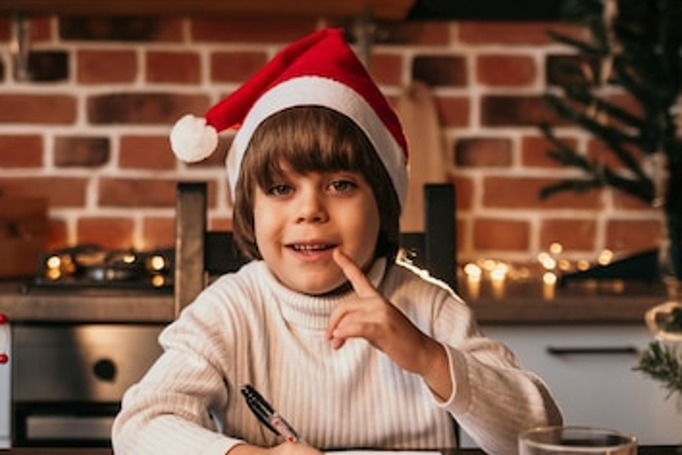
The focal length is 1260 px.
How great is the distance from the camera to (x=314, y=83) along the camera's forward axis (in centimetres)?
149

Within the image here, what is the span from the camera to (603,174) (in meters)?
2.30

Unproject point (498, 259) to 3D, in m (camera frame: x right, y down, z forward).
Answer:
(0.32, 0.07, 2.61)

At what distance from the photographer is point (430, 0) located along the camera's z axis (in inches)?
103

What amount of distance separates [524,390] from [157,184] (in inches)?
55.1

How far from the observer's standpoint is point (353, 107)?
58.5 inches

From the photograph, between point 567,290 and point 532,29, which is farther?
point 532,29

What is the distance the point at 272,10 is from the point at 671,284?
947 mm

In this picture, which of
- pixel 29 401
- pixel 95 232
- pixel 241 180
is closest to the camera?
pixel 241 180

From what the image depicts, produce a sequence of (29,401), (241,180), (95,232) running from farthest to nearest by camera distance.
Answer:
(95,232) → (29,401) → (241,180)

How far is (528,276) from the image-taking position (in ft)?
8.28

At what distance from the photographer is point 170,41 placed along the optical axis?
260 cm

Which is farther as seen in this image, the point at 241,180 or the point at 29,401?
the point at 29,401

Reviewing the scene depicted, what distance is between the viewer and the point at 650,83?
2.27 meters

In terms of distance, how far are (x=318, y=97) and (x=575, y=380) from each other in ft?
2.73

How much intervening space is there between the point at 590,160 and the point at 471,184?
0.25 metres

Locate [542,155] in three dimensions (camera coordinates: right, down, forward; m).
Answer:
(0.42, -0.15, 2.61)

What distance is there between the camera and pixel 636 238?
2615 millimetres

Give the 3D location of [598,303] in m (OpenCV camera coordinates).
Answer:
(0.42, 0.12, 2.06)

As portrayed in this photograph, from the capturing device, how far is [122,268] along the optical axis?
2.17 metres

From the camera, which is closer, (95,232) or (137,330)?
(137,330)

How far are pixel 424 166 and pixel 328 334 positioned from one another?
1349mm

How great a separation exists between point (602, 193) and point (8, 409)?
1273 mm
